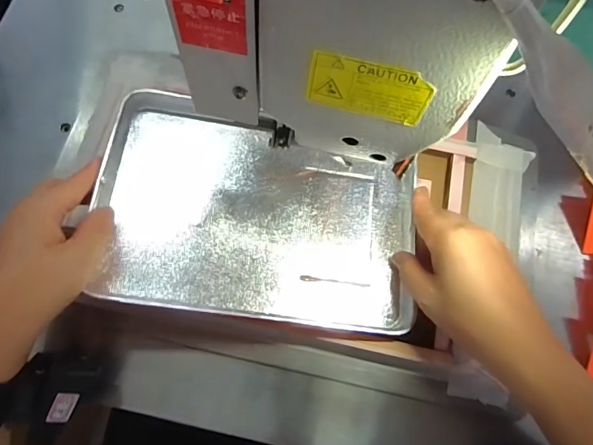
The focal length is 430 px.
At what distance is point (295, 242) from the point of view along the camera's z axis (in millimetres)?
367

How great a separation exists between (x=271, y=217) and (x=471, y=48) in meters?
0.22

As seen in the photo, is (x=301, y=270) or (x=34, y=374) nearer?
(x=34, y=374)

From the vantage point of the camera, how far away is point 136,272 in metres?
0.33

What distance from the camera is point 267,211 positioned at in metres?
0.37

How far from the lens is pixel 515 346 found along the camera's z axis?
276 millimetres

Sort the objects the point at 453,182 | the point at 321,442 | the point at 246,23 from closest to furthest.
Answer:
the point at 246,23 → the point at 321,442 → the point at 453,182

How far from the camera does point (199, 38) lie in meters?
0.22

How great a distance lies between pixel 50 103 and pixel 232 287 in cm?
34.9

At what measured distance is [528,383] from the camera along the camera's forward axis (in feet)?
0.89

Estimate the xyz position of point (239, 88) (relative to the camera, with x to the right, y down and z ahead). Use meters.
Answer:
(-0.033, -0.078, 0.252)

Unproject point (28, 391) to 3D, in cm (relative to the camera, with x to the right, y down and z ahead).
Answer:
(-18.2, 11.5, 29.4)

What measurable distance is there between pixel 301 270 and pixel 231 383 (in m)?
0.10

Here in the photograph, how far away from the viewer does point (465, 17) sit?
0.17 meters

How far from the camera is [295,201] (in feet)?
1.24

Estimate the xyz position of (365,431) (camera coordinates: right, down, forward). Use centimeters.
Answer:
(5.5, 16.6, 34.8)

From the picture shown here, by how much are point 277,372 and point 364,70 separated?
0.25 m

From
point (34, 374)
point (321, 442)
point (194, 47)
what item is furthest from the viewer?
point (321, 442)

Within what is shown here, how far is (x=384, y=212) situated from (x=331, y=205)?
48mm

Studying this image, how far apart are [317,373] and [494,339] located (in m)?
0.14

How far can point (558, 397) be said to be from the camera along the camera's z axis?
0.27m

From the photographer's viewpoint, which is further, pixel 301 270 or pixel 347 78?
pixel 301 270

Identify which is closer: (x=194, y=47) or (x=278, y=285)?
(x=194, y=47)
